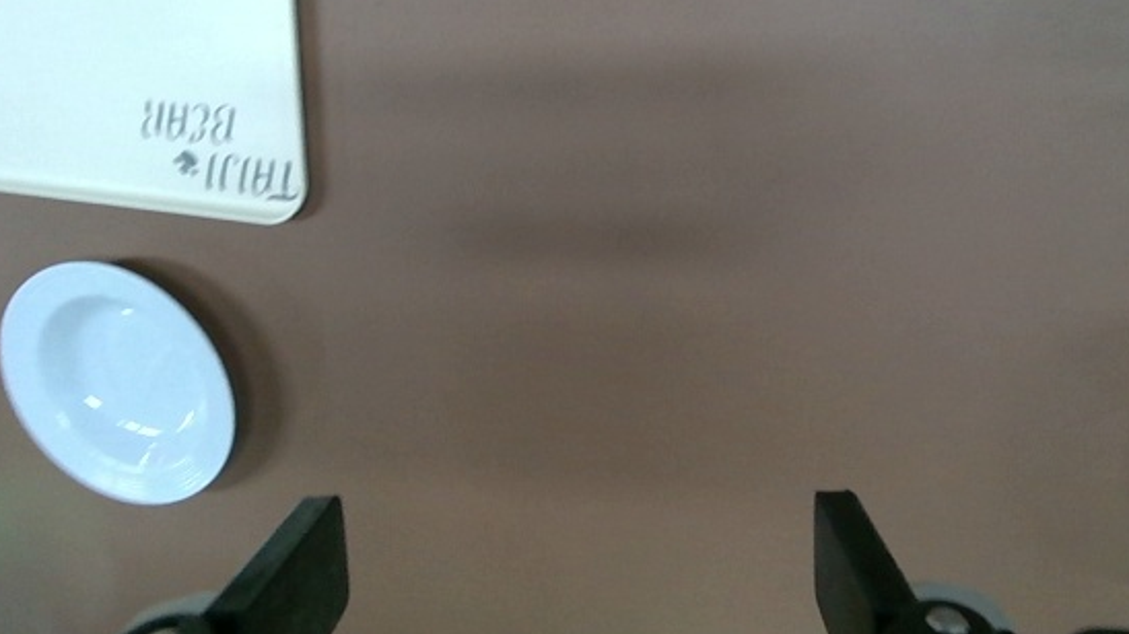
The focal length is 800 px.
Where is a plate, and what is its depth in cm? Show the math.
Position in the image: (116, 381)
Opposite edges: (21, 287), (211, 478)
Size in pixels = √((211 − 21)² + (478 − 287)²) = 269 px
Actual size ≈ 21.9 cm
Distance = focal length × actual size ÷ size in pixels = 800 × 21.9 ÷ 269 = 65.1 cm
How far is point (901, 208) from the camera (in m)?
0.51
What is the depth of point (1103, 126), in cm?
47.0
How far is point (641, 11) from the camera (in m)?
0.51
